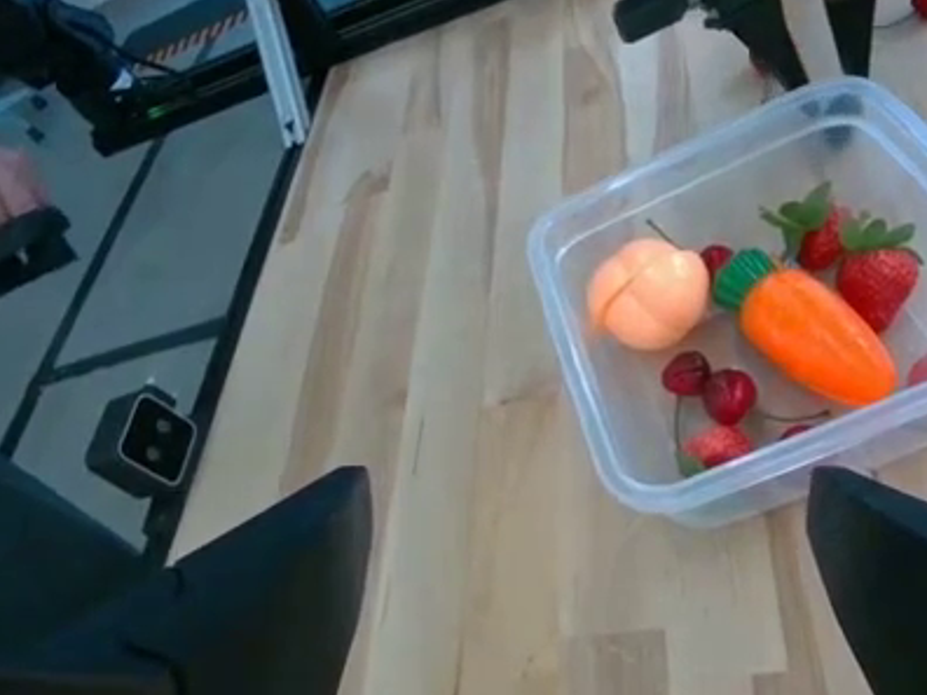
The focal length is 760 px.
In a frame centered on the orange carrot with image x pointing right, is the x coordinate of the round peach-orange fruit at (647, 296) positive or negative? Negative
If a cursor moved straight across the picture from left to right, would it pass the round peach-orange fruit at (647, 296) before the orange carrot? Yes
